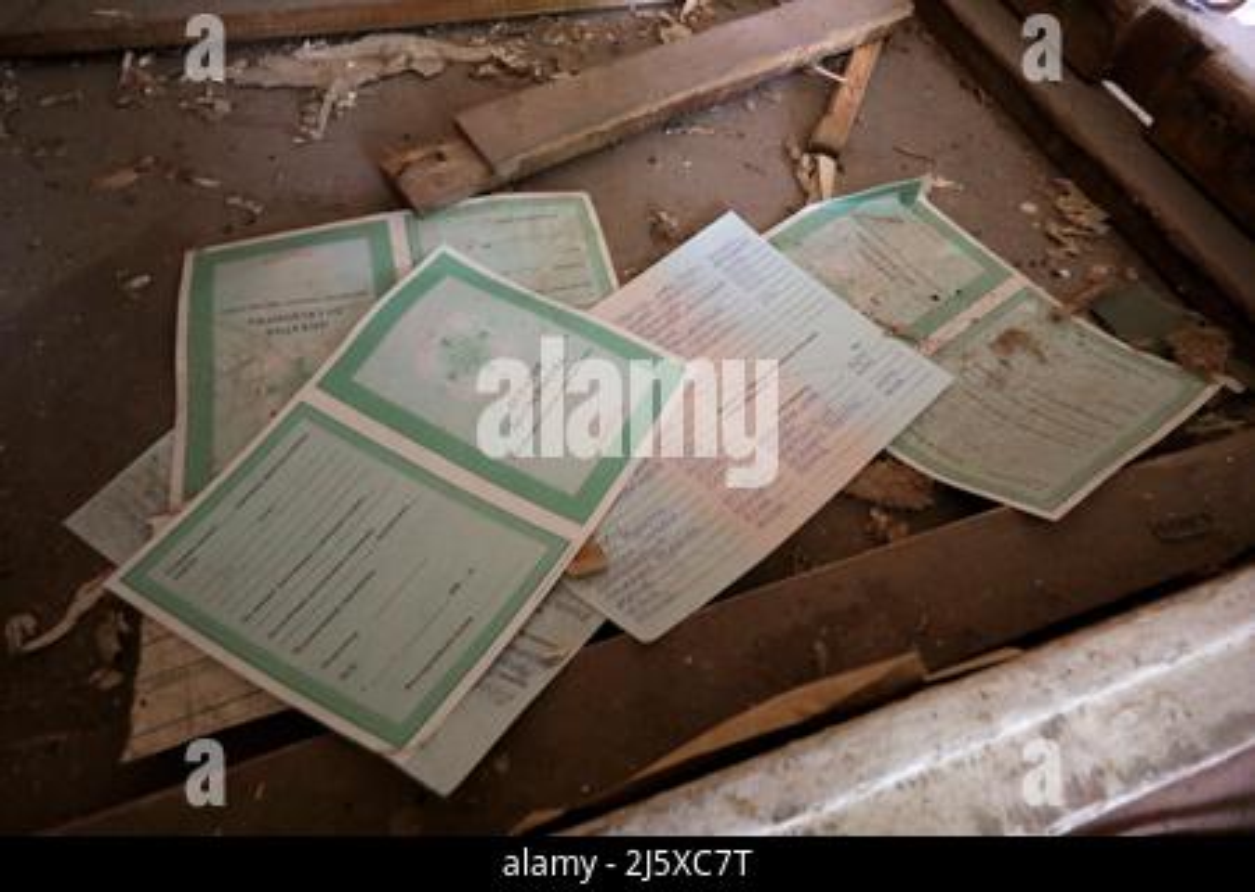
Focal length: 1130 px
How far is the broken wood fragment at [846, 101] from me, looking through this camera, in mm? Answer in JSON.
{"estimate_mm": 737}
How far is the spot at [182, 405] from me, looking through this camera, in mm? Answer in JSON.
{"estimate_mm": 577}
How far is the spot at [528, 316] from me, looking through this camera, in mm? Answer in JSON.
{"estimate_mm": 617}
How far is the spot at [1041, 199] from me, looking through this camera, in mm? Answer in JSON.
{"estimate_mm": 711}
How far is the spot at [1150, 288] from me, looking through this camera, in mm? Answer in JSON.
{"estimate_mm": 668}
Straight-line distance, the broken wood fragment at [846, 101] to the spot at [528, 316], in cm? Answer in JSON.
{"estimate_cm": 27.8}
